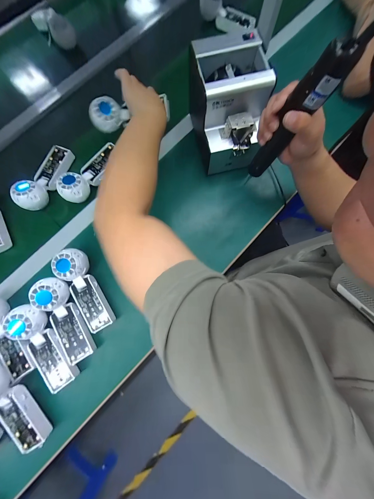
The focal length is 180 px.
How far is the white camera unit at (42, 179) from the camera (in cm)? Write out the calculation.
Endpoints: (18, 206), (73, 154)
Actual size ~ 17.8 cm
Size in the image = sqrt((73 - 18)**2 + (206 - 154)**2) = 76 px
Distance = focal length * actual size / size in the image = 180 * 17.8 / 76 = 42.2 cm
